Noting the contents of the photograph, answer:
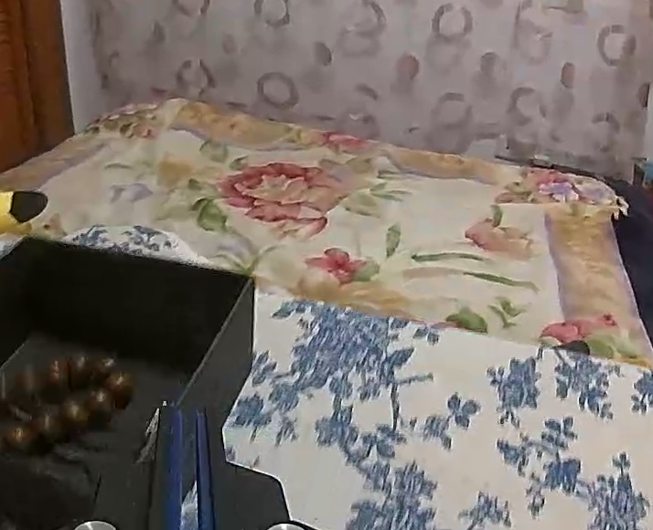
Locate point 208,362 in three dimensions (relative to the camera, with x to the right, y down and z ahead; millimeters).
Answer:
(-43, 36, 203)

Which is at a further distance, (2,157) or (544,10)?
(544,10)

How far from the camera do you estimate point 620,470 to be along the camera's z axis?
239 millimetres

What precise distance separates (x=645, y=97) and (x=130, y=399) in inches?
83.41

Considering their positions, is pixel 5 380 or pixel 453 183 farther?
pixel 453 183

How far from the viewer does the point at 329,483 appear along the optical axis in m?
0.23

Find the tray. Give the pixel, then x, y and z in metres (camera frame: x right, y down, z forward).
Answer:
[100, 292], at (-0.114, 0.014, 0.268)

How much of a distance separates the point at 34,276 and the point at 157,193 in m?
0.85

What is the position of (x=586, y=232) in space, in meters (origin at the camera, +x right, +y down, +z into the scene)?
(0.553, -0.070, 1.095)

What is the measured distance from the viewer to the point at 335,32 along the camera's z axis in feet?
6.35

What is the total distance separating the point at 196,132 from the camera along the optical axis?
1.34 meters

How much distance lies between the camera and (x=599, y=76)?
5.893 feet

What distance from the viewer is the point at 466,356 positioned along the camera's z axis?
0.982 ft

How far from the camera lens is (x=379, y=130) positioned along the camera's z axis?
2.10 meters

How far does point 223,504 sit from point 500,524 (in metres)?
0.17

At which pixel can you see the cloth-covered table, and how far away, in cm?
(557, 493), 22.7 cm

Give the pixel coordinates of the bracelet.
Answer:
(45, 402)

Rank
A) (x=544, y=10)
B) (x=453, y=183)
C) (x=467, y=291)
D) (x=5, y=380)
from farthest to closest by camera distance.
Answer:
(x=544, y=10) > (x=453, y=183) > (x=467, y=291) > (x=5, y=380)

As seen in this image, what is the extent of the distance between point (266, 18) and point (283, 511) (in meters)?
2.10

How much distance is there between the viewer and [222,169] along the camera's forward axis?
1.22 meters
